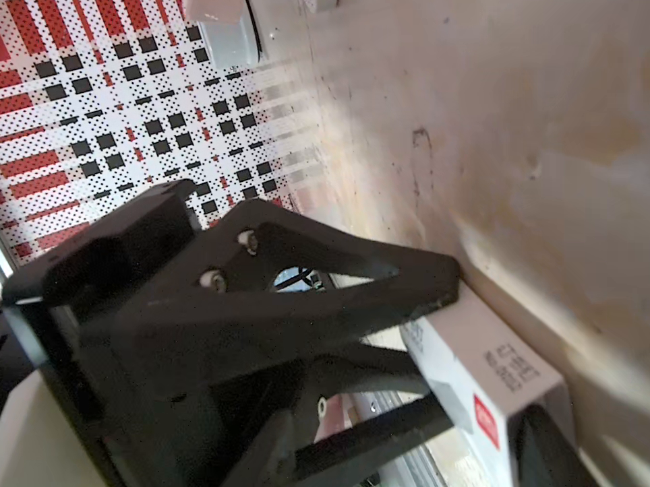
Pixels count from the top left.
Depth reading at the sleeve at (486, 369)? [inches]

3.8 inches

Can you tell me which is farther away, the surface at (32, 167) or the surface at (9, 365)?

the surface at (32, 167)

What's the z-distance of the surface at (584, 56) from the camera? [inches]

2.1 inches

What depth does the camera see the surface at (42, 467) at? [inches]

4.8 inches

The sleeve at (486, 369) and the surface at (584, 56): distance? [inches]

2.6 inches

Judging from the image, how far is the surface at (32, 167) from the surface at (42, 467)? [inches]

28.4 inches

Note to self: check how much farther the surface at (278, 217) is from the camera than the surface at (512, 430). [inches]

2.6 inches

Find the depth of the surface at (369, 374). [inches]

6.3 inches

